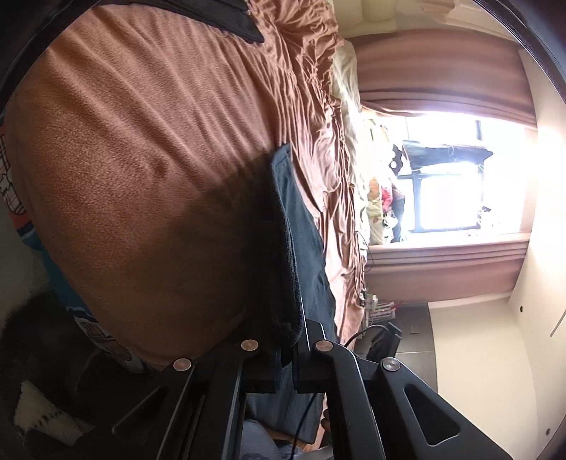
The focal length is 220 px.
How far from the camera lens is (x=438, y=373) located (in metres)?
1.315

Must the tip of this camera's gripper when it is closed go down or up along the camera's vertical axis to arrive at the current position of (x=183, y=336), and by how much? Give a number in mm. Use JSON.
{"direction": "down", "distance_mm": 35}

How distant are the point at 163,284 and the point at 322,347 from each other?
4.66 inches

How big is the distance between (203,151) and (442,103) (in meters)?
1.814

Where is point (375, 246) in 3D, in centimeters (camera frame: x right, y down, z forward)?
(83.5, 1.2, 189.4)

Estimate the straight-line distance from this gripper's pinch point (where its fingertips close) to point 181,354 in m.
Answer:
0.095

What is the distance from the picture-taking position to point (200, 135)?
0.175 m

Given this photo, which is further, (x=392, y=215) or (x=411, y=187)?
(x=411, y=187)

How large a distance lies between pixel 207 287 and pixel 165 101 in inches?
6.47

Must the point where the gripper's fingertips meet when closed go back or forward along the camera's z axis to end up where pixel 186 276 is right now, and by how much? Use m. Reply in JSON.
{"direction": "forward", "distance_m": 0.027}

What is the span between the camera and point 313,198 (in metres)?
0.509

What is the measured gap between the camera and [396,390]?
4.9 centimetres

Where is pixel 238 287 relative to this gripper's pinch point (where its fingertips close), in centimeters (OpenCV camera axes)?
(-4.5, 0.6, 7.7)

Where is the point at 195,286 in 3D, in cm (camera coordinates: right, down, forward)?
(-7.2, 3.3, 16.3)

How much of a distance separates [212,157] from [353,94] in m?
1.310

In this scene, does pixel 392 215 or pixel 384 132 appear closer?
pixel 384 132

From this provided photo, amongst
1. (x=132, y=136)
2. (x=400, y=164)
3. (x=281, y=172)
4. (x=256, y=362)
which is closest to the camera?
(x=256, y=362)

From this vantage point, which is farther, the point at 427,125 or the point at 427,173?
the point at 427,173

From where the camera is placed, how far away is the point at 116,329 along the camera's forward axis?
9.9 cm

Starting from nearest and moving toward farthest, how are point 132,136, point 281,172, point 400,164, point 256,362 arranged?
1. point 256,362
2. point 132,136
3. point 281,172
4. point 400,164

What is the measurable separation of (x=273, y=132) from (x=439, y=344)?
89.75 inches

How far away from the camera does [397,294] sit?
200.1 centimetres

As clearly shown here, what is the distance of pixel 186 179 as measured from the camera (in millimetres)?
160

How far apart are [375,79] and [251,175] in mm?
1647

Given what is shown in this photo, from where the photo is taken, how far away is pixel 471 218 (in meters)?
2.179

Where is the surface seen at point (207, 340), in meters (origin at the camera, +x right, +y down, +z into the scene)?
(-0.065, 0.080, 0.164)

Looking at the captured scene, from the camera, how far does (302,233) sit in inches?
15.16
